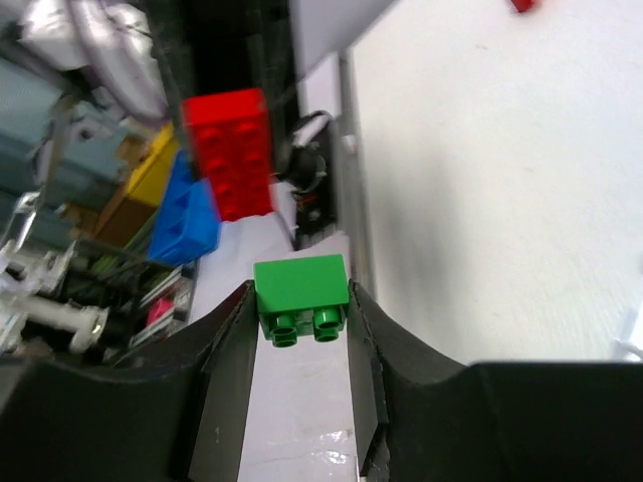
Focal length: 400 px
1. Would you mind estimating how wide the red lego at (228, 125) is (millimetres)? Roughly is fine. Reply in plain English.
That'd be about 33 mm.
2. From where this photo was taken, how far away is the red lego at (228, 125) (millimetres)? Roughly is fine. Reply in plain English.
About 165 mm.
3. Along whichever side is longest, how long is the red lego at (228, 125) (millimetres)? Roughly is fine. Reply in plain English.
Estimated 56 mm.
